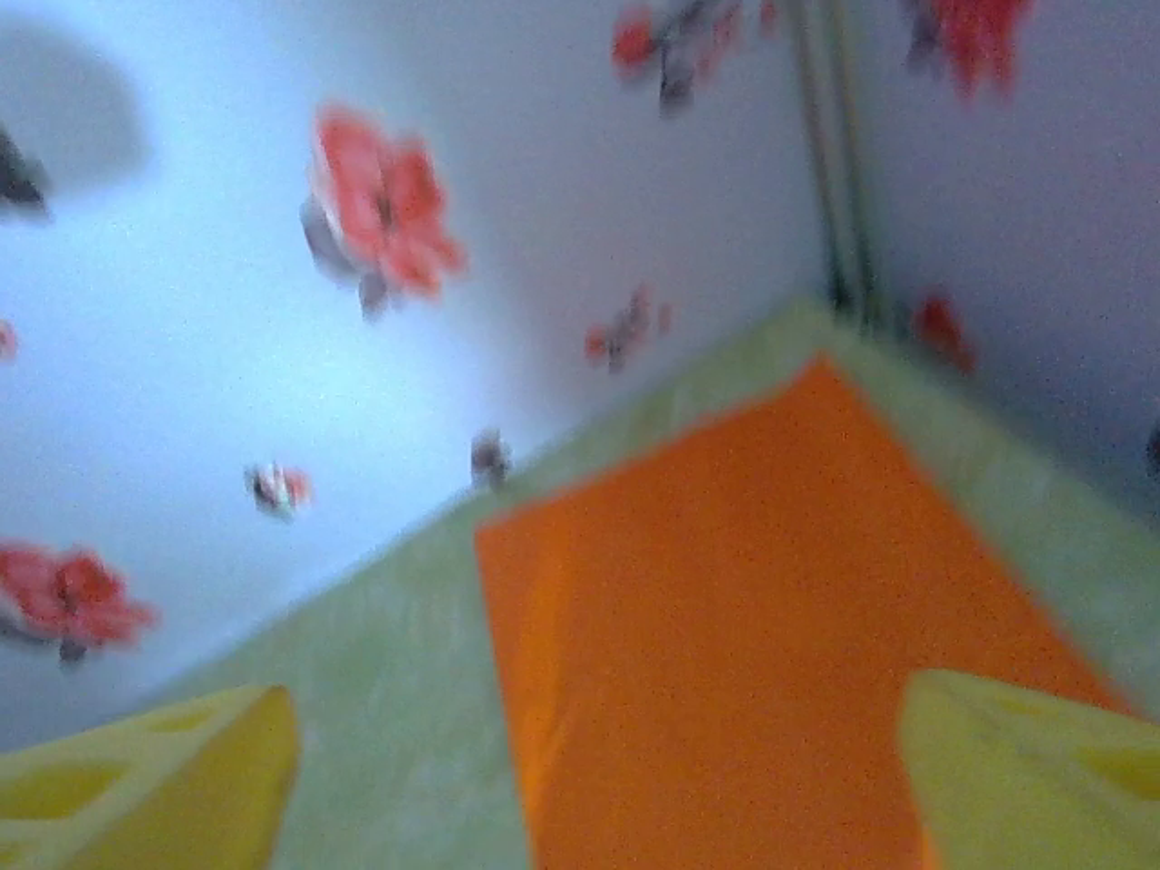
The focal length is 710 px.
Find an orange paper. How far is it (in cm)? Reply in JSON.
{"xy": [715, 617], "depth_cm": 40.2}
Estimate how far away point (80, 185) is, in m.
0.345
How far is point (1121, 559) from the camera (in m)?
0.343
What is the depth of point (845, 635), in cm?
36.8
